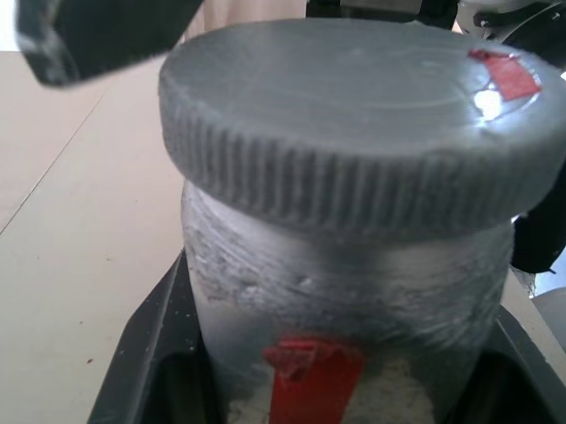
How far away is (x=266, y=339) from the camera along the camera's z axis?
5.7 cm

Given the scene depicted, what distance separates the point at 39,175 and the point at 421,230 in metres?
0.39

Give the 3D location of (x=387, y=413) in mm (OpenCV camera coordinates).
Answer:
(16, 30, 61)

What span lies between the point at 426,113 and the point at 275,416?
0.05m

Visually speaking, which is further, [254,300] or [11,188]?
[11,188]

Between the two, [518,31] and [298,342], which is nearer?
[298,342]

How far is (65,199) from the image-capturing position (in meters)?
0.33

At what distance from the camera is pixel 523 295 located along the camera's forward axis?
28.3cm

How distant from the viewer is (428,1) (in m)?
0.08

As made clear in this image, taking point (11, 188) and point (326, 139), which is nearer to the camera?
point (326, 139)

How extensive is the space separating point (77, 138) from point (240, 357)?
424 mm

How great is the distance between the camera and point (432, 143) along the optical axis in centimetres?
4.7

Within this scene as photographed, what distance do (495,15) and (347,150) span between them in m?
0.25

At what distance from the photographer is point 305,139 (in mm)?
48

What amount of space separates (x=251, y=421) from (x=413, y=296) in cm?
3.2

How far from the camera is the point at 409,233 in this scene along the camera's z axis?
52 mm

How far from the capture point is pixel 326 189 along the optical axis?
49mm

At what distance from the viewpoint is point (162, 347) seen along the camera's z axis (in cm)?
6.0

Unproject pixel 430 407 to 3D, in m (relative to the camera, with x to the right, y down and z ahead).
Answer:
(0.023, 0.030, 0.063)

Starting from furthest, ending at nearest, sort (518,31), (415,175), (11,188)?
(11,188)
(518,31)
(415,175)

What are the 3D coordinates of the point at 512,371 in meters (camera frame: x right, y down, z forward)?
(0.035, 0.024, 0.062)

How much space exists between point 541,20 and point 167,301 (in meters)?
0.27

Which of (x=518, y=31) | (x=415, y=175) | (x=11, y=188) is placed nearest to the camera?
(x=415, y=175)
